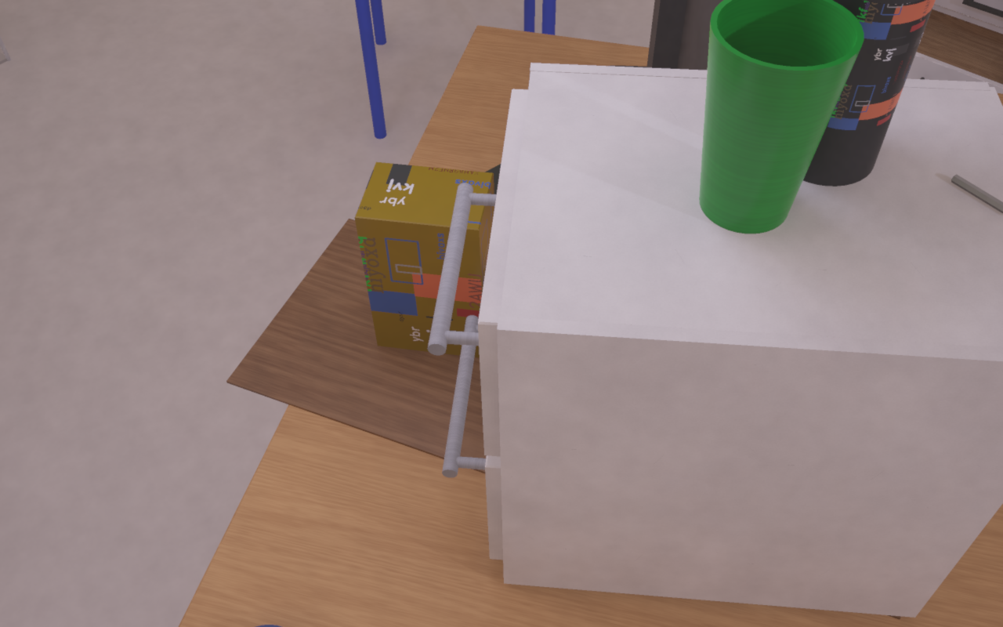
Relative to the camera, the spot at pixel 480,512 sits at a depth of 0.726 m.
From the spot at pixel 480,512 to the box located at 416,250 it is 0.210 m.
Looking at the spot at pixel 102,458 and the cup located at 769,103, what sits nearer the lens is the cup located at 769,103.
